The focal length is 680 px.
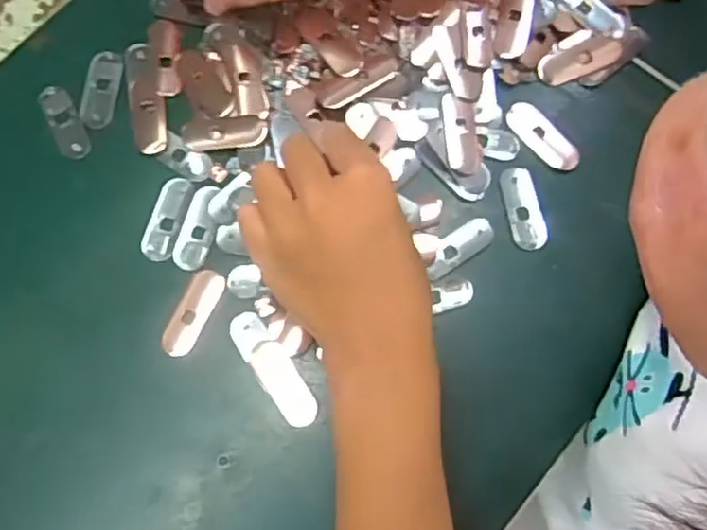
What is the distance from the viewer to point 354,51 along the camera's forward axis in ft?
1.332

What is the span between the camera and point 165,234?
383 mm

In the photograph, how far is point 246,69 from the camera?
1.329ft

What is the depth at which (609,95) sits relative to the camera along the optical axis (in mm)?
414

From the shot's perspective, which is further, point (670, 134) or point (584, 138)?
point (584, 138)

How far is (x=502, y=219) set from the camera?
1.282ft

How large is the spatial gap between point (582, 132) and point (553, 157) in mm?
24

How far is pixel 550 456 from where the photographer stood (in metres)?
0.364

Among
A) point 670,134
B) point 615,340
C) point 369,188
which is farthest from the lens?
point 615,340

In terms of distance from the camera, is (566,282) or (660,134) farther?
(566,282)

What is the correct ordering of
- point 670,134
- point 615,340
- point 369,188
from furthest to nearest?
point 615,340
point 369,188
point 670,134

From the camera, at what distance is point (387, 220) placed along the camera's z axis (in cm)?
30.4

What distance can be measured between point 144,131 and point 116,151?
2.1 cm

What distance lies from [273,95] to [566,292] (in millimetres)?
206

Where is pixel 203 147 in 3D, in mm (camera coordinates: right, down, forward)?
(-89, -69, 397)

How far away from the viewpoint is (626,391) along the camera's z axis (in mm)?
321

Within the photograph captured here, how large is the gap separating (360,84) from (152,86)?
12.6 cm

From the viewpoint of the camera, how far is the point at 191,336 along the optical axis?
0.368m

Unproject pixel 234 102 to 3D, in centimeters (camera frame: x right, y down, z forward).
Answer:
(-7.1, -9.6, 40.0)

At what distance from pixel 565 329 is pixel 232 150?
0.713 ft

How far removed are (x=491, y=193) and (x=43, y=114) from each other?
0.885ft

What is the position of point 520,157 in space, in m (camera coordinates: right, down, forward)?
(0.098, -0.063, 0.401)

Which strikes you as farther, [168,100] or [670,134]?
[168,100]
